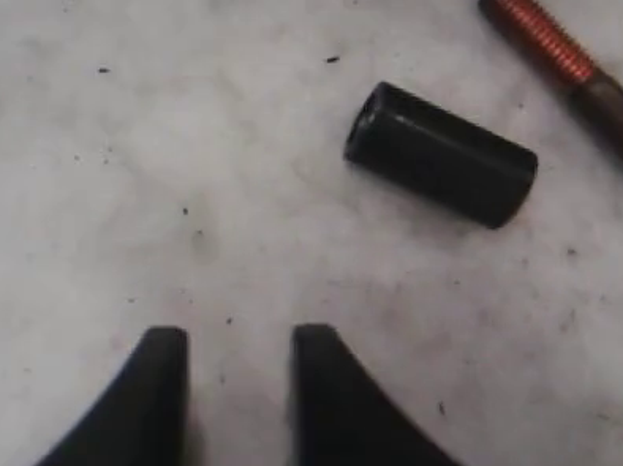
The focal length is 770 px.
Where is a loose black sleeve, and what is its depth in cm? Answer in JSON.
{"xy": [441, 155], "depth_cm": 14.9}
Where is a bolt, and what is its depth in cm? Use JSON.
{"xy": [619, 125], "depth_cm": 15.8}
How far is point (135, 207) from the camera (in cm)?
16.0
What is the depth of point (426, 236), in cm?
16.2
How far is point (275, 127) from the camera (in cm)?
16.1
